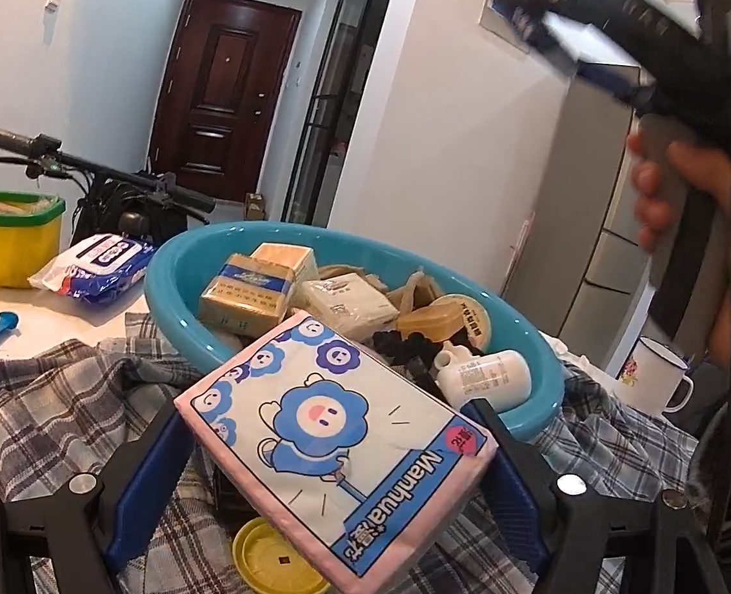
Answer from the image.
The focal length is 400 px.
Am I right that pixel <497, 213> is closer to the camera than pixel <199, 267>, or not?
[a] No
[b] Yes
[a]
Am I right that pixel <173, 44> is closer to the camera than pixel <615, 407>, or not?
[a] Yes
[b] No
[b]
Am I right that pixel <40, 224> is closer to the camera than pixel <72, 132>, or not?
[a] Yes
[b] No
[a]
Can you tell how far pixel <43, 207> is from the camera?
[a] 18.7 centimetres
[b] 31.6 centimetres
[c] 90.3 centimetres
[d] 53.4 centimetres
[b]
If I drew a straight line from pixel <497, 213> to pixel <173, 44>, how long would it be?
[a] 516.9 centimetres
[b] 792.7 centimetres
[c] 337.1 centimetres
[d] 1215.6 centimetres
[c]
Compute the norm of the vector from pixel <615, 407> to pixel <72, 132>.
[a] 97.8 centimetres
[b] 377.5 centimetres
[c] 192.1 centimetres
[c]
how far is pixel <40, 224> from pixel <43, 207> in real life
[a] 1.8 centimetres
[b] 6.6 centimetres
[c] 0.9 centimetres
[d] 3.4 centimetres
[d]
